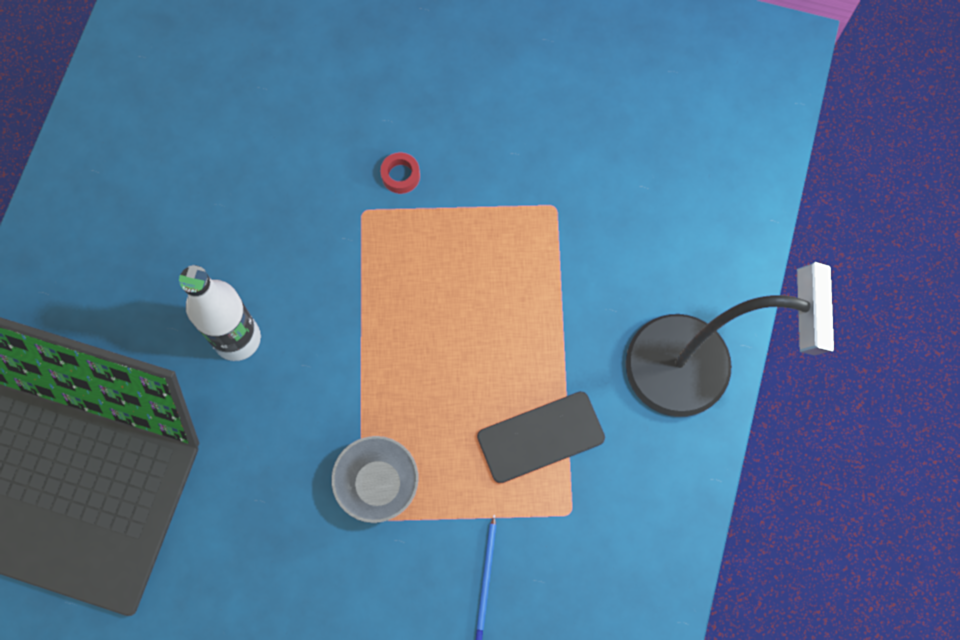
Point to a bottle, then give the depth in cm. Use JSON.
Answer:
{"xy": [219, 314], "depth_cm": 129.9}

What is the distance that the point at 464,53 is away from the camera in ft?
5.16

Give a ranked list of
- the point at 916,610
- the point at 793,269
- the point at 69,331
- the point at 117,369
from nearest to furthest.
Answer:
the point at 117,369, the point at 69,331, the point at 916,610, the point at 793,269

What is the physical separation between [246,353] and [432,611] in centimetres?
38.7

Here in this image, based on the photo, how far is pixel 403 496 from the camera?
1386 millimetres

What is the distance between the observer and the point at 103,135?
5.036ft

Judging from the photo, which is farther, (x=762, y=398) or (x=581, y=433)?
(x=762, y=398)

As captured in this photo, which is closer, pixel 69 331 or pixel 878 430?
pixel 69 331

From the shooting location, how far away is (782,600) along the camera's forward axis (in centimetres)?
209.1

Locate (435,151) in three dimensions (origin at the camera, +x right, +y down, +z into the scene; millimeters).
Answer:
(-59, -222, 1530)

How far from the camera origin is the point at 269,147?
153.1cm

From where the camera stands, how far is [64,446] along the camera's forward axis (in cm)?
140.4

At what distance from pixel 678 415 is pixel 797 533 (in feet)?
2.73

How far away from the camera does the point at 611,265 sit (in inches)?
58.47

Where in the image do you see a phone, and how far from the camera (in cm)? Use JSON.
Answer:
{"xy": [540, 437], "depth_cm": 141.2}

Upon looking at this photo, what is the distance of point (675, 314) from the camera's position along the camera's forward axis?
4.763 feet

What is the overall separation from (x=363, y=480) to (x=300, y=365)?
166 mm

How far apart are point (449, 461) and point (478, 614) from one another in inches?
7.24

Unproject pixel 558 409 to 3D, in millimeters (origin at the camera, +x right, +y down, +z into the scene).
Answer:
(96, 110, 1422)
